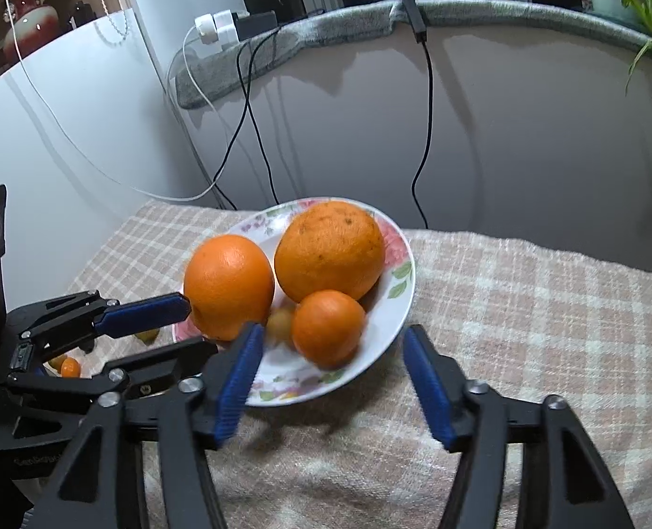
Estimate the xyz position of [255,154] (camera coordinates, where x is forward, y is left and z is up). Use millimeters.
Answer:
(479, 125, 194)

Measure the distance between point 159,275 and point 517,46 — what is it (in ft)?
1.51

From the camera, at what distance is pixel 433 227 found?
16.32 inches

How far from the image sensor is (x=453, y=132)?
0.973 feet

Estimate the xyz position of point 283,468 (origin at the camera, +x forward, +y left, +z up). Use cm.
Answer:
(13.6, 2.4, -11.7)

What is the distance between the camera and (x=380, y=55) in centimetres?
26.4

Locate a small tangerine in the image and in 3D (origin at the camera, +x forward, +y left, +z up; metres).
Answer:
(327,328), at (0.138, -0.001, -0.031)

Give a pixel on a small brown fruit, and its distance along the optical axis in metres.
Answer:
(280, 325), 0.188 metres

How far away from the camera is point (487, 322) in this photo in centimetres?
16.6

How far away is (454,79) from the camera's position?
24.7 cm

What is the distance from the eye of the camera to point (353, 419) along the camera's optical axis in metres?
0.15

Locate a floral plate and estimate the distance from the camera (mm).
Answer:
(400,287), 171 mm

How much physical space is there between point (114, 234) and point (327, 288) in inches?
18.19

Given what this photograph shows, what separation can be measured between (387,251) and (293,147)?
30.7 cm

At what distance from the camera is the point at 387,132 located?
0.34 metres

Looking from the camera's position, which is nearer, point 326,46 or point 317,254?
point 317,254

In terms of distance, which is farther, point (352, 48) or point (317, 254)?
point (352, 48)

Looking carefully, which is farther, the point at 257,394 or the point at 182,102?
the point at 182,102

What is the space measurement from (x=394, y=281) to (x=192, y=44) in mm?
624

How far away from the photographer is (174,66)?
0.42 meters
